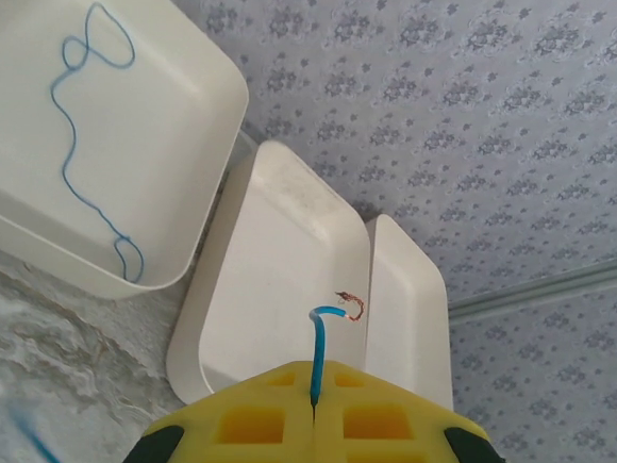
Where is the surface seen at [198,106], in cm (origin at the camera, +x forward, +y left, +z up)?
(58.9, 15.6, 17.7)

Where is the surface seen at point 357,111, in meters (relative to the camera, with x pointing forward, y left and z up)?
(0.642, -0.076, 0.185)

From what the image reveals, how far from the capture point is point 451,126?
2.105 feet

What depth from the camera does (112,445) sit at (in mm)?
368

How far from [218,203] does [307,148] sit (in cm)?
21.8

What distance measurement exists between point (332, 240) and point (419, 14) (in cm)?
36.2

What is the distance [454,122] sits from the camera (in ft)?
2.092

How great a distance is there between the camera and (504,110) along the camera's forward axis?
2.000ft

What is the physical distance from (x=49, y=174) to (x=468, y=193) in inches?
25.21

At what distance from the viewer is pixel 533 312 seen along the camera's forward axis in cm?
92.9

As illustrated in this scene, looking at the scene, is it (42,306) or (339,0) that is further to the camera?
(339,0)

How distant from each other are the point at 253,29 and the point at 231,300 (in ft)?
1.188

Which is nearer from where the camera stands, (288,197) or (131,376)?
(131,376)

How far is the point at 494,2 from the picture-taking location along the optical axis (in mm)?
499

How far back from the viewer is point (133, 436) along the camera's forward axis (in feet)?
1.261

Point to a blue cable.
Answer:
[321, 334]

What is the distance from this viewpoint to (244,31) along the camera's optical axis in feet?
1.847

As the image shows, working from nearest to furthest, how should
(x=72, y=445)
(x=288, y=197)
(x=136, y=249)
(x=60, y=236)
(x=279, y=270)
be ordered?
(x=72, y=445)
(x=60, y=236)
(x=136, y=249)
(x=279, y=270)
(x=288, y=197)
